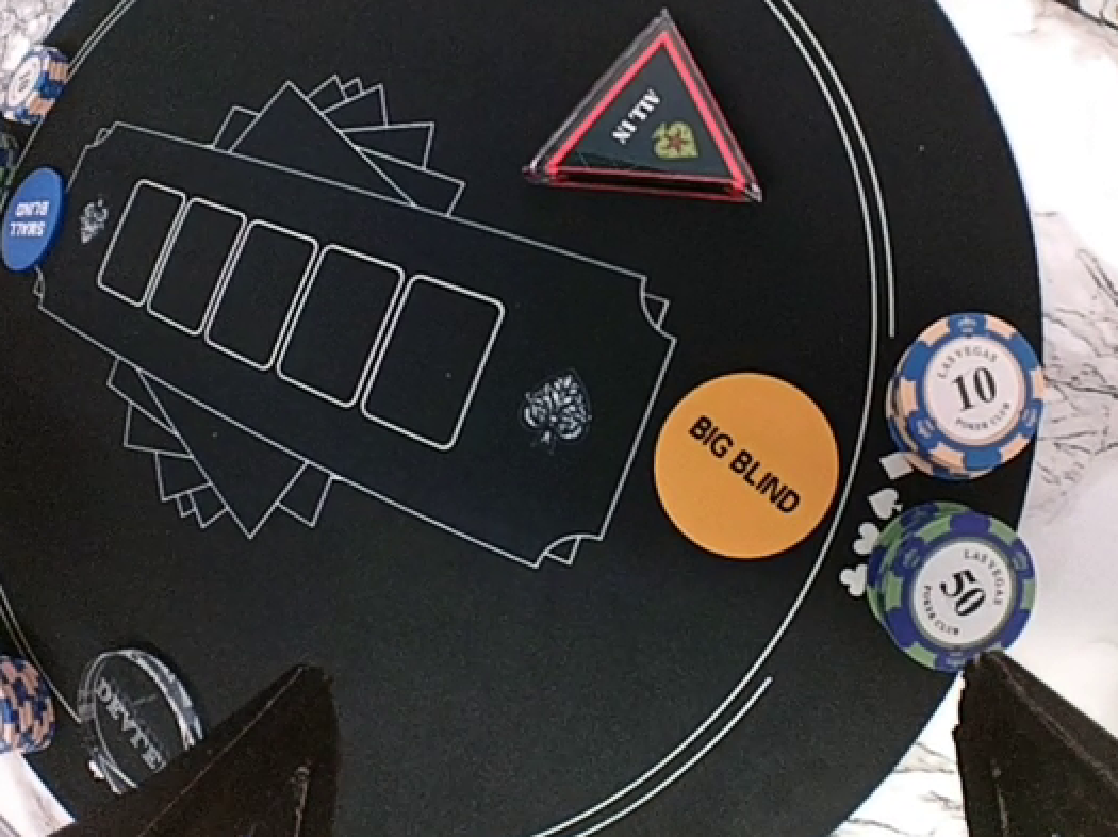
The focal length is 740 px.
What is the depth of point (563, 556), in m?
0.195
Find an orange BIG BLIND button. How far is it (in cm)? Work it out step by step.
Position in the image: (748, 456)
Endpoints: (654, 466), (837, 466)
Span in the image = 837 - 654 = 183 px
True span: about 4.9 cm
Depth = focal length * true span / span in the image = 740 * 4.9 / 183 = 19.8 cm
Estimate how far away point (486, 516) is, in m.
0.200
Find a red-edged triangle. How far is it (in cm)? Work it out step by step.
Position in the image: (648, 130)
Endpoints: (556, 185), (717, 103)
Span in the image = sqrt((717 - 556)^2 + (185 - 103)^2) = 181 px
True span: about 5.4 cm
Depth = focal length * true span / span in the image = 740 * 5.4 / 181 = 22.1 cm
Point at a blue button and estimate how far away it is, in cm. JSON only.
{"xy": [33, 216], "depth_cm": 24.7}
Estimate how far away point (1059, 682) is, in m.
0.172
